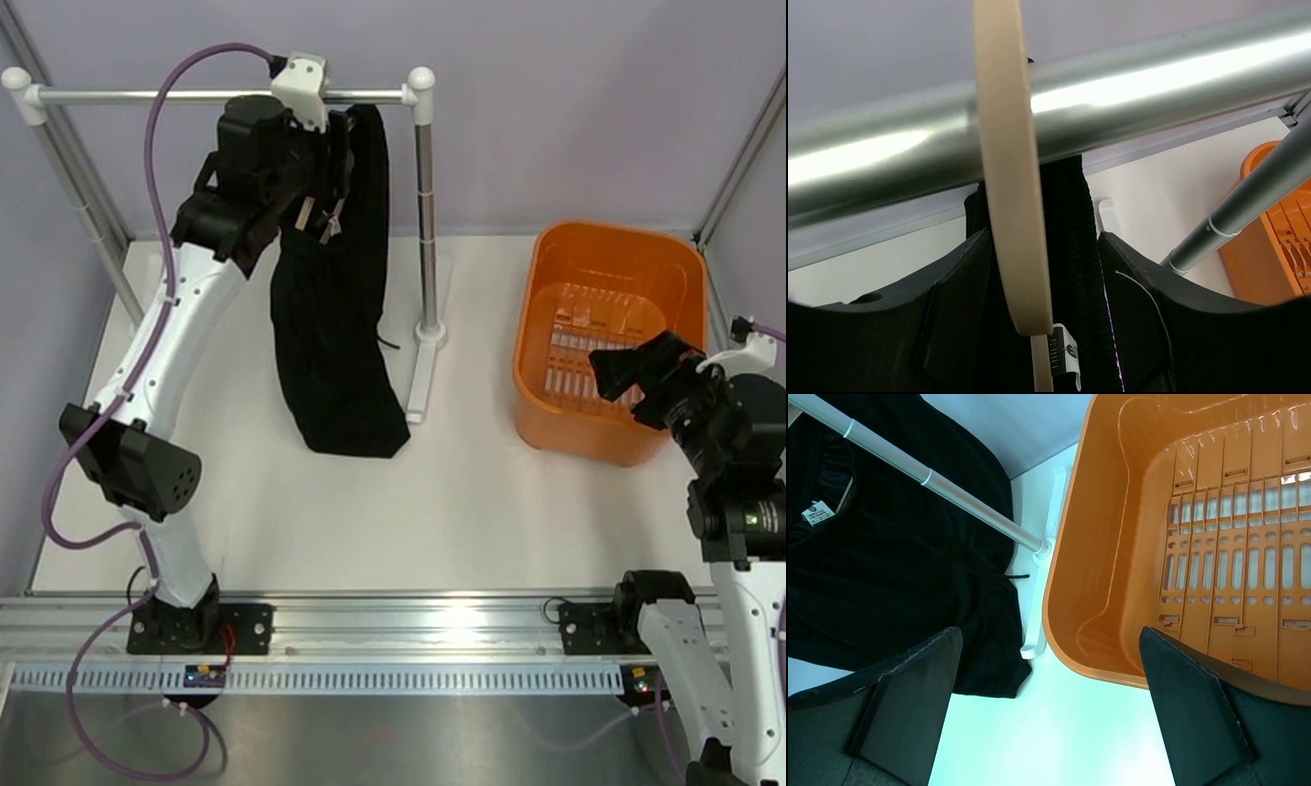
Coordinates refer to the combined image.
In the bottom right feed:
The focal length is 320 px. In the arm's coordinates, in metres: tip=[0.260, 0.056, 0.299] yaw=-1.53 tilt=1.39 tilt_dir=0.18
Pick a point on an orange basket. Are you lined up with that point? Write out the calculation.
Orange basket: pixel (1115, 558)
Spot straight below the gripper: (1204, 702)
Gap right in the picture ≈ -0.060 m
Gap up in the picture ≈ 0.180 m
Picture right, in the arm's axes = (cos(yaw), sin(yaw)) = (cos(-1.53), sin(-1.53)) = (0.041, -0.999)
Picture up, in the arm's axes = (-sin(yaw), cos(yaw)) = (0.999, 0.041)
Move = gap right · picture right + gap up · picture up = -0.060 · (0.041, -0.999) + 0.180 · (0.999, 0.041) = (0.177, 0.067) m
Target = tip + move = (0.260, 0.056) + (0.177, 0.067) = (0.437, 0.123) m
Length of the move = √(0.177² + 0.067²) = 0.189 m
Lined up (within 0.02 m)? 0.189 ≥ 0.02, so no
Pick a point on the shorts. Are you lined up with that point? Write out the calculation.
Shorts: pixel (894, 574)
Spot straight below the gripper: (1204, 702)
Gap right in the picture ≈ -0.351 m
Gap up in the picture ≈ 0.191 m
Picture right, in the arm's axes = (cos(yaw), sin(yaw)) = (cos(-1.53), sin(-1.53)) = (0.041, -0.999)
Picture up, in the arm's axes = (-sin(yaw), cos(yaw)) = (0.999, 0.041)
Move = gap right · picture right + gap up · picture up = -0.351 · (0.041, -0.999) + 0.191 · (0.999, 0.041) = (0.176, 0.358) m
Target = tip + move = (0.260, 0.056) + (0.176, 0.358) = (0.436, 0.414) m
Length of the move = √(0.176² + 0.358²) = 0.399 m
Lined up (within 0.02 m)? 0.399 ≥ 0.02, so no
